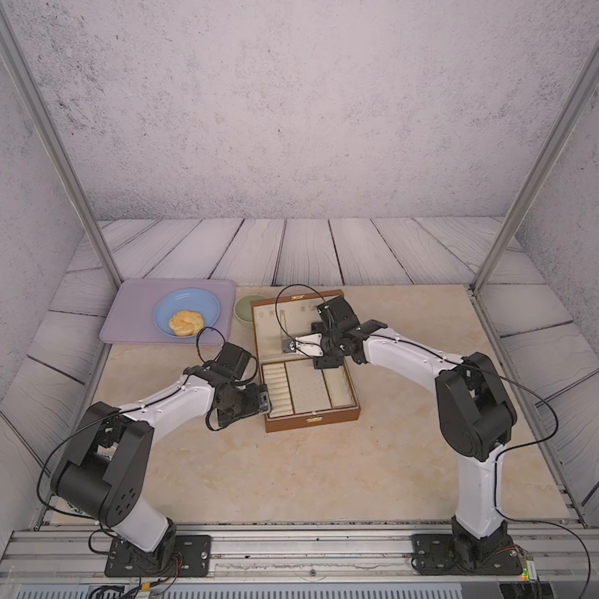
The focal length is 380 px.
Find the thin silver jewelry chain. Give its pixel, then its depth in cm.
(202, 443), 90.3 cm
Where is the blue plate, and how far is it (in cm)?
(183, 298), 119.0 cm
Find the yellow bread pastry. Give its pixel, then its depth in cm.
(184, 323), 109.6 cm
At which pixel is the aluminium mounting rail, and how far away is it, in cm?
(360, 554), 75.8 cm
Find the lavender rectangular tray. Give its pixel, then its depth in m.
(139, 298), 1.208 m
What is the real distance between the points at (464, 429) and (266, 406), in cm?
41.6
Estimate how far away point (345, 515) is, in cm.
79.7
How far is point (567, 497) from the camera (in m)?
0.833
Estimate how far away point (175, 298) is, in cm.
118.8
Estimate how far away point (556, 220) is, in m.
0.922
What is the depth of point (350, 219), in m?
1.079
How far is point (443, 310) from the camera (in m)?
1.198
